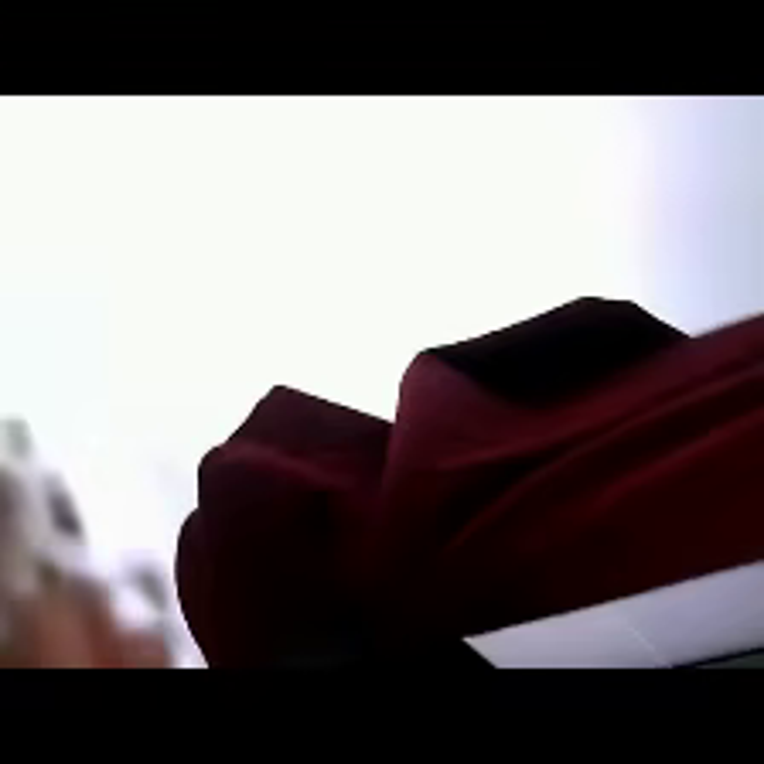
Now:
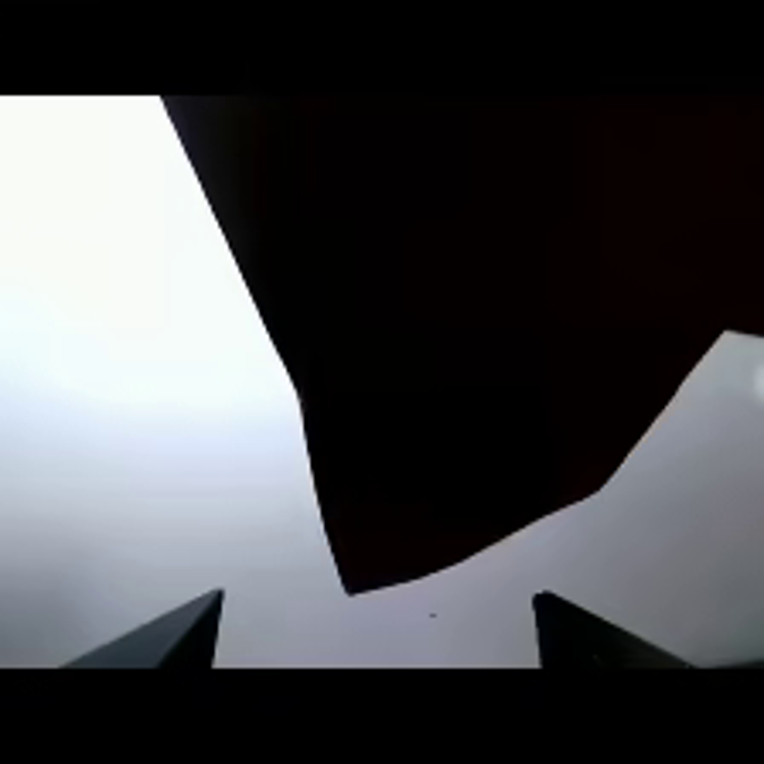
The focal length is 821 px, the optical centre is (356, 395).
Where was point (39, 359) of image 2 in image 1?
[59, 362]
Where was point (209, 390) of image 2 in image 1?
[177, 377]
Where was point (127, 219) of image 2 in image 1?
[98, 257]
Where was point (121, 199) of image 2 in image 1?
[92, 244]
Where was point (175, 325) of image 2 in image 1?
[143, 328]
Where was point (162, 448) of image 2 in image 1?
[153, 427]
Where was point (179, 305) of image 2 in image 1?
[142, 313]
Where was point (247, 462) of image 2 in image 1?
[218, 436]
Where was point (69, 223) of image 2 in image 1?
[64, 264]
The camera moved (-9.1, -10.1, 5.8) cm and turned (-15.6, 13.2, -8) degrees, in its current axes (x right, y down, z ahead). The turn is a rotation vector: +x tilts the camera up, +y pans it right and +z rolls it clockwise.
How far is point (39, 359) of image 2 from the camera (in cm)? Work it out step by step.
Match in image 1: (59, 362)
Lens distortion: small
With the camera's turn undone = (59, 362) rotated by (15.6, -13.2, 8) degrees = (-180, 45)
Shift in y = 45 - 359 = -314 px
Pixels from centre = 45 - 395 = -350 px
Depth = (focal length × move down - pixels from centre × move ahead) / shift = (821 × (-10.1) - (-350) × 5.8) / (-314) = (-8292.1 - (-2030)) / (-314) = -6262.1 / (-314) = 19.9 cm
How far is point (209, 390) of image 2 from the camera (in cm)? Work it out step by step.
Match in image 1: (177, 377)
Lens distortion: small
With the camera's turn undone = (177, 377) rotated by (15.6, -13.2, 8) degrees = (-30, 91)
Shift in y = 91 - 390 = -299 px
Pixels from centre = 91 - 395 = -304 px
Depth = (focal length × move down - pixels from centre × move ahead) / shift = (821 × (-10.1) - (-304) × 5.8) / (-299) = (-8292.1 - (-1763.2)) / (-299) = -6528.9 / (-299) = 21.8 cm
